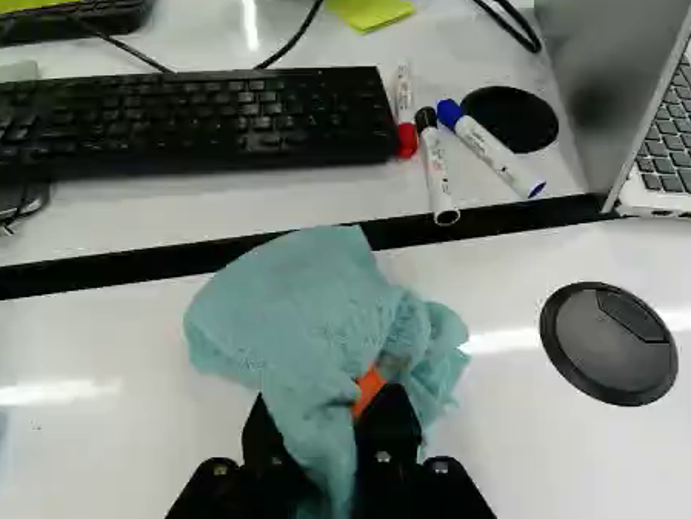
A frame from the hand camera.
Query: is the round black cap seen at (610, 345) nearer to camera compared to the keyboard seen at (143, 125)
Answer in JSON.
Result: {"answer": true}
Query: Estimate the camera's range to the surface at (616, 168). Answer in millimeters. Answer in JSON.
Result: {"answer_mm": 273}
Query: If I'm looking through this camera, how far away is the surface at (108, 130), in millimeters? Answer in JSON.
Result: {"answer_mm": 300}
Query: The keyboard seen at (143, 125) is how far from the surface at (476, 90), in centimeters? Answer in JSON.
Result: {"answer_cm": 30.4}
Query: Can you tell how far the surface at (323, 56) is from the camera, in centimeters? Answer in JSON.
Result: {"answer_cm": 41.2}
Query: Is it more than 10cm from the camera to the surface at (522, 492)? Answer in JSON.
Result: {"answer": true}
